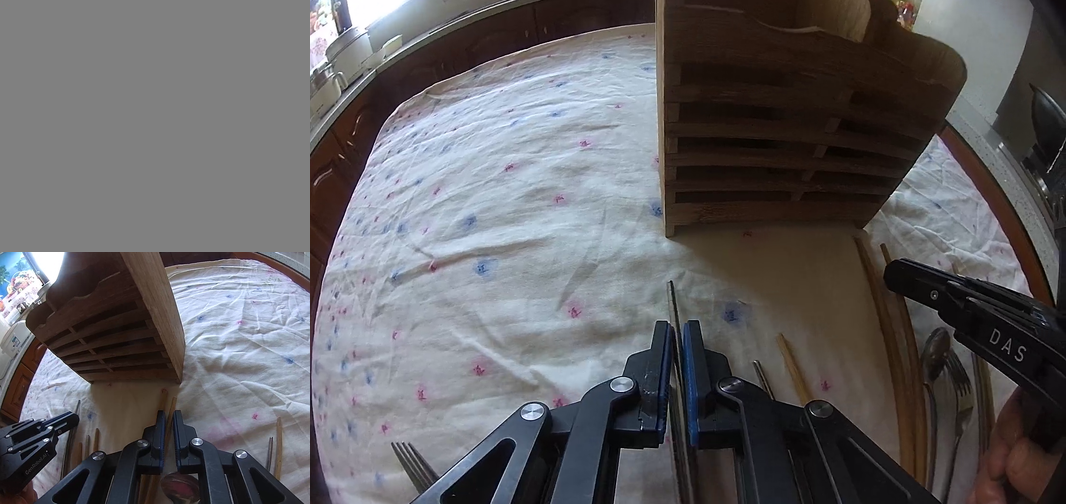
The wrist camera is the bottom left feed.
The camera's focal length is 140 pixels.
<question>In the actual world, the wooden chopstick @ [173, 406] is how far from the spot at [195, 321] in cm?</question>
<answer>12.6</answer>
<question>Guess how far the wooden chopstick @ [173, 406] is from the lens. I need it in cm.</question>
<answer>13.6</answer>
<question>which is deeper the spot at [47, 411] or the spot at [200, 339]</question>
<answer>spot at [47, 411]</answer>
<question>how far is the spot at [130, 411] from the spot at [228, 422] in real life
I need it in cm.</question>
<answer>9.9</answer>
